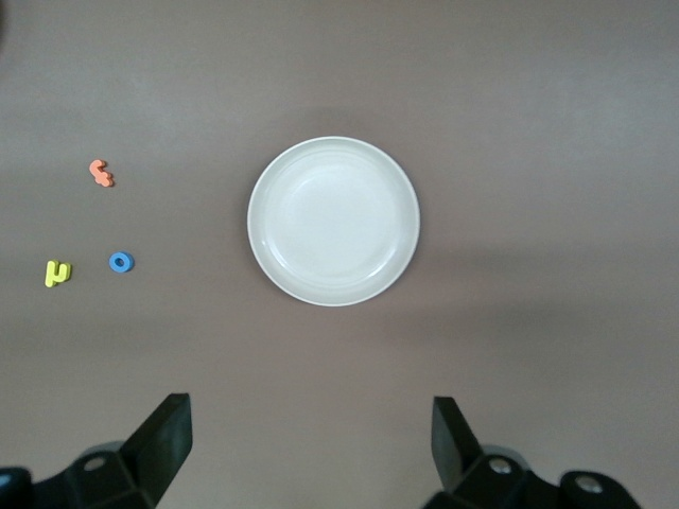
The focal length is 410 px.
Input: what depth is the point at (579, 205) at
[cm]
Output: 50.1 centimeters
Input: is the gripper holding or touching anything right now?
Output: No, nothing is between the gripper's fingers and they aren't touching any object.
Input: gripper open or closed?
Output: The gripper is open, with its two fingers well apart.
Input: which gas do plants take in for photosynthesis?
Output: Plants take in carbon dioxide for photosynthesis.
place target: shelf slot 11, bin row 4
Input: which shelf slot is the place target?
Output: The place target is shelf slot 11.
Input: What's the distance from my viewpoint to the beige plate seen at (333, 221)? [cm]
Output: 49.6 centimeters
Input: How far does the point at (153, 462) lie from the point of view of this shot? [cm]
Output: 12.0 centimeters
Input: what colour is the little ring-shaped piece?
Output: The ring-shaped piece is blue.
